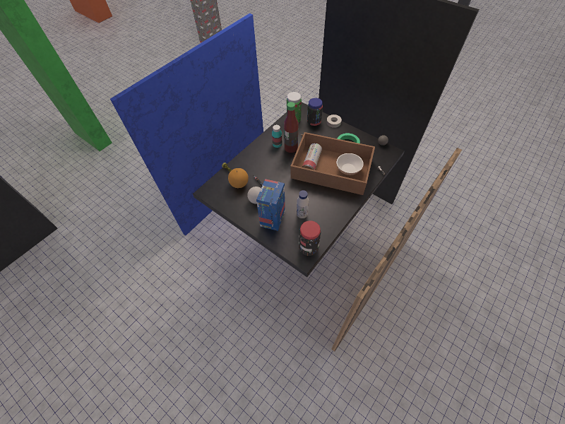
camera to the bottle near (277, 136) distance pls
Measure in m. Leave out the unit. 1.41
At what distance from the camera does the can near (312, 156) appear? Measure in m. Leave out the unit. 1.35
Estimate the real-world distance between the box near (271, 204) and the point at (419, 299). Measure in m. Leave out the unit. 1.07
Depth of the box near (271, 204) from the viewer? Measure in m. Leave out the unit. 1.09
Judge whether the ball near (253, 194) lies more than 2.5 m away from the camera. No
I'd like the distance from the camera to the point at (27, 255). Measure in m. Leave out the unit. 1.89
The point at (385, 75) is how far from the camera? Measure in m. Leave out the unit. 1.47
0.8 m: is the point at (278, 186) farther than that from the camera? Yes
